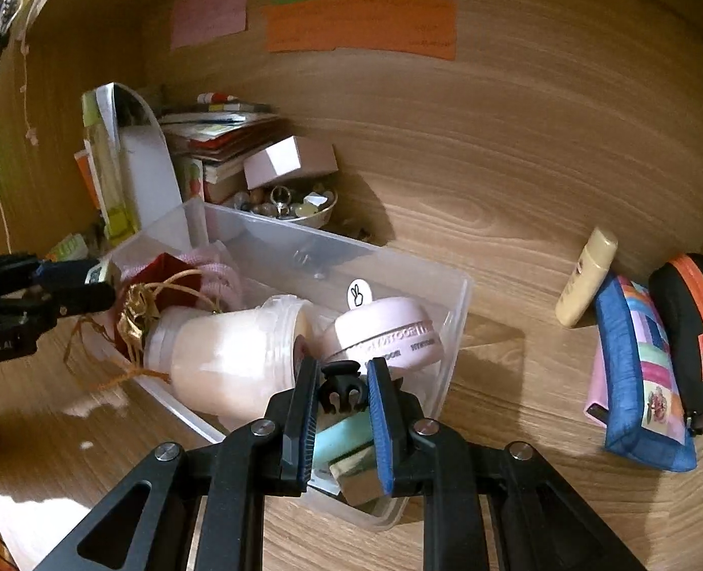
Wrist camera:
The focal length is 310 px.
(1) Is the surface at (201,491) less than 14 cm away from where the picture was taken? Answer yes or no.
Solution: yes
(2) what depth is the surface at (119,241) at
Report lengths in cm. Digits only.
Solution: 33.5
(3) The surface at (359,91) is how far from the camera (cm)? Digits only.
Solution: 27.2
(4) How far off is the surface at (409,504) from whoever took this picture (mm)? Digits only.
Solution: 148
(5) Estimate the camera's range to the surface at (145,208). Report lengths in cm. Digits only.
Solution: 32.9
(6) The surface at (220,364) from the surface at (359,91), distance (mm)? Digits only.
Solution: 280
